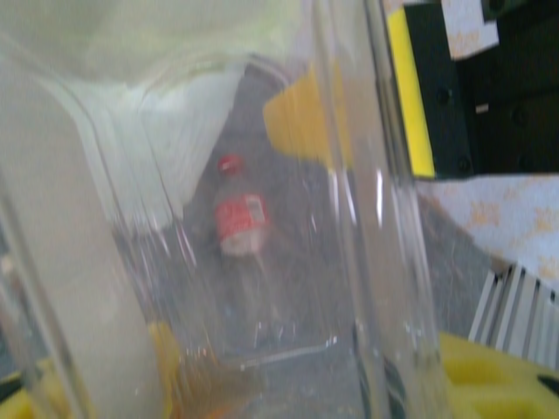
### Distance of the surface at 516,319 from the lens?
20.6 inches

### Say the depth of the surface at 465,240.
23.5 inches

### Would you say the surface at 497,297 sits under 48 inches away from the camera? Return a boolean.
True

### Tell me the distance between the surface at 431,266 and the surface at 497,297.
4.9 inches

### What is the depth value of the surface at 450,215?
25.1 inches

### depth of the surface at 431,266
20.9 inches

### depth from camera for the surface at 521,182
21.2 inches

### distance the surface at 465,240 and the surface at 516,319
5.6 inches

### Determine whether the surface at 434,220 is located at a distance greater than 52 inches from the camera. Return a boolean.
False

